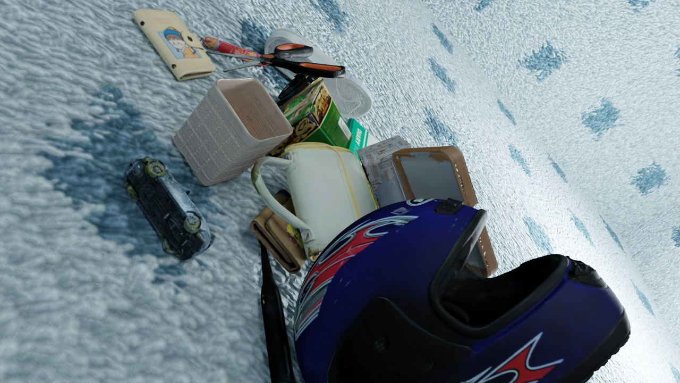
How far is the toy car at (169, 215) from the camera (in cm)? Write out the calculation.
Edge pixels: (135, 159), (198, 255)
True size parallel to the image plane ≈ 12.2 cm
Size in the image = √((198 - 135)² + (255 - 159)²) = 115 px
Focal length ≈ 490 px
Distance from the camera = focal length × true size / size in the image = 490 × 12.2 / 115 = 52.0 cm
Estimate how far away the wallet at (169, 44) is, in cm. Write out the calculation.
Edge pixels: (152, 9), (200, 77)
True size parallel to the image plane ≈ 12.3 cm
Size in the image = √((200 - 152)² + (77 - 9)²) = 83 px
Distance from the camera = focal length × true size / size in the image = 490 × 12.3 / 83 = 72.6 cm
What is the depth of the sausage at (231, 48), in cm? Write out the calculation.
Edge pixels: (201, 38), (259, 57)
True size parallel to the image plane ≈ 10.4 cm
Size in the image = √((259 - 201)² + (57 - 38)²) = 61 px
Distance from the camera = focal length × true size / size in the image = 490 × 10.4 / 61 = 83.5 cm
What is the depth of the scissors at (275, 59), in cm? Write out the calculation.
Edge pixels: (224, 69), (344, 76)
True size parallel to the image plane ≈ 19.6 cm
Size in the image = √((344 - 224)² + (76 - 69)²) = 120 px
Distance from the camera = focal length × true size / size in the image = 490 × 19.6 / 120 = 80.0 cm
